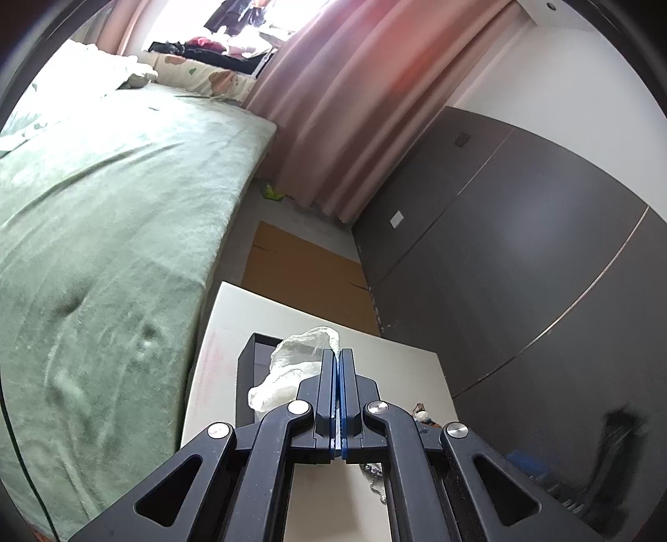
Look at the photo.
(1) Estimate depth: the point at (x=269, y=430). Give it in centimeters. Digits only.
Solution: 6.7
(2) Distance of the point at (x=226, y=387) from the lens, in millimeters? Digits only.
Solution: 238
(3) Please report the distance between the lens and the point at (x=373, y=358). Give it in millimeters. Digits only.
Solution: 398
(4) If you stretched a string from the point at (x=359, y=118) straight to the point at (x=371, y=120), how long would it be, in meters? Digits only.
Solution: 0.082
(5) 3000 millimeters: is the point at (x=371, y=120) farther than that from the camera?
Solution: no
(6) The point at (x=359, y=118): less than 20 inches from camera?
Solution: no
